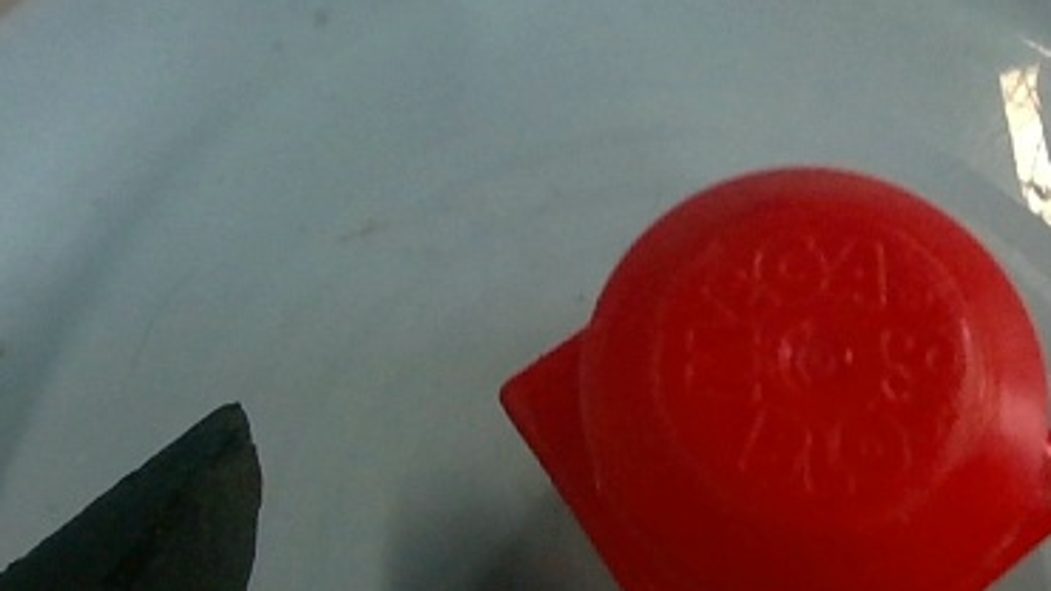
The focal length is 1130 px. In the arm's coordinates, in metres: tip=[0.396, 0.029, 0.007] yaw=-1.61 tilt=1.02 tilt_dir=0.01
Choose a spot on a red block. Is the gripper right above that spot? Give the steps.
Red block: pixel (808, 441)
Where the gripper would land: (727, 450)
Error right in the picture ≈ 0.005 m
Error up in the picture ≈ -0.007 m
Picture right, in the arm's axes = (cos(yaw), sin(yaw)) = (cos(-1.61), sin(-1.61)) = (-0.039, -0.999)
Picture up, in the arm's axes = (-sin(yaw), cos(yaw)) = (0.999, -0.039)
Move = error right × picture right + error up × picture up = 0.005 × (-0.039, -0.999) + (-0.007) × (0.999, -0.039) = (-0.007, -0.005) m
New position = tip + move = (0.396, 0.029) + (-0.007, -0.005) = (0.389, 0.024) m
Length of the move = √((-0.007)² + (-0.005)²) = 0.009 m
Lined up (within 0.02 m)? 0.009 < 0.02, so yes
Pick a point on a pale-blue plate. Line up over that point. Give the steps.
Pale-blue plate: pixel (265, 117)
Where the gripper would land: (727, 450)
Error right in the picture ≈ -0.052 m
Error up in the picture ≈ 0.041 m
Picture right, in the arm's axes = (cos(yaw), sin(yaw)) = (cos(-1.61), sin(-1.61)) = (-0.039, -0.999)
Picture up, in the arm's axes = (-sin(yaw), cos(yaw)) = (0.999, -0.039)
Move = error right × picture right + error up × picture up = -0.052 × (-0.039, -0.999) + 0.041 × (0.999, -0.039) = (0.043, 0.050) m
New position = tip + move = (0.396, 0.029) + (0.043, 0.050) = (0.439, 0.079) m
Length of the move = √(0.043² + 0.050²) = 0.066 m
Lined up to begin with (within 0.02 m)? 0.066 ≥ 0.02, so no
